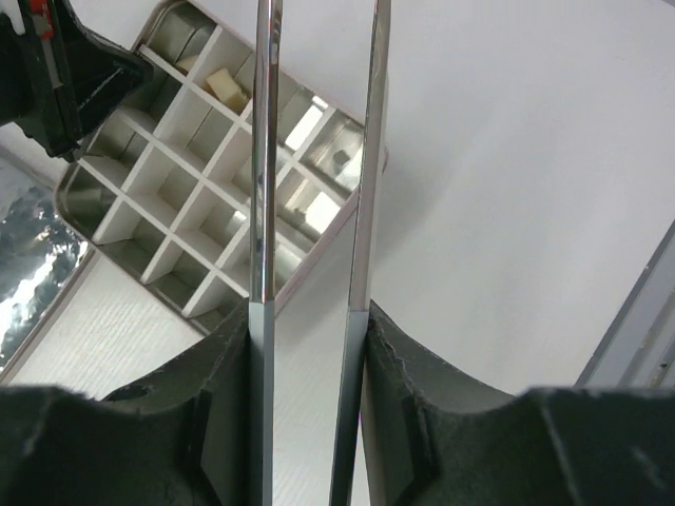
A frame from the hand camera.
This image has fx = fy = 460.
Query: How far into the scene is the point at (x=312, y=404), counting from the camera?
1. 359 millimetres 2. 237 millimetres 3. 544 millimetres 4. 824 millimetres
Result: 1
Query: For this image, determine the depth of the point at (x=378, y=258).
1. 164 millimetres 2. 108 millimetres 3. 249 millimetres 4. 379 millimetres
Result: 4
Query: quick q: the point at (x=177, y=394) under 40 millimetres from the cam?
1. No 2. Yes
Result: 1
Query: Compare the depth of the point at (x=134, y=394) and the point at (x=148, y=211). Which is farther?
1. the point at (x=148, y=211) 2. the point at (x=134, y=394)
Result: 1
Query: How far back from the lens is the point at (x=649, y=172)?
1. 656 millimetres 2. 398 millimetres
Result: 2
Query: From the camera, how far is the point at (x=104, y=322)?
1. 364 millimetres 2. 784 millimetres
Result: 1
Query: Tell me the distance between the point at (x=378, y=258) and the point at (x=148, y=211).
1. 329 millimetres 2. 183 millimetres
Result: 2
